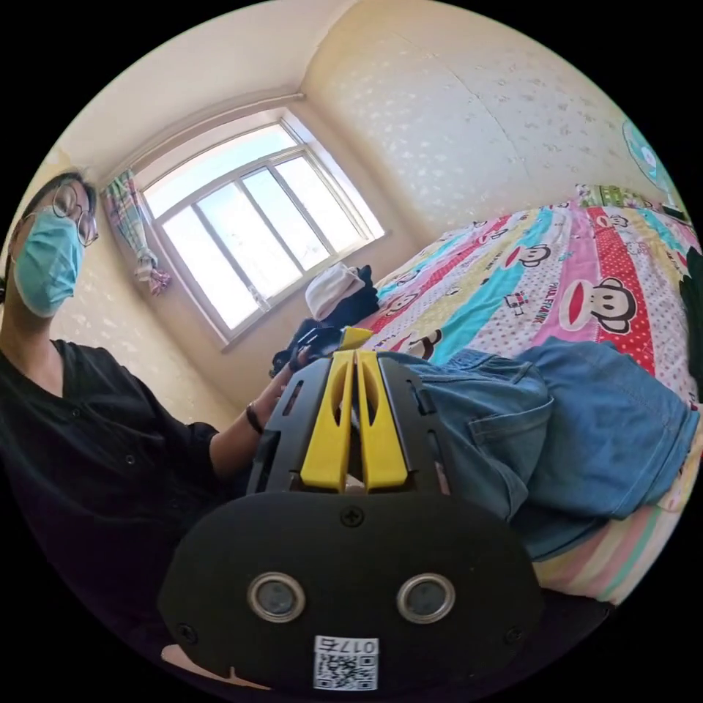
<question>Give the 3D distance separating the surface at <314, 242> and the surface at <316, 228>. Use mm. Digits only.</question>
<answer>147</answer>
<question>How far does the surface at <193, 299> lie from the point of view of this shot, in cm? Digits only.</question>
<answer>124.3</answer>
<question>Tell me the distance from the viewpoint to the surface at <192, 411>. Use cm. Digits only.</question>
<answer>96.5</answer>
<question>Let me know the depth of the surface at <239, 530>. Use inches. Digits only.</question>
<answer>1.5</answer>
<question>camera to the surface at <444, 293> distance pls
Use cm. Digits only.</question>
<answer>57.1</answer>
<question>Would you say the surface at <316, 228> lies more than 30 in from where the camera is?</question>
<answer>yes</answer>
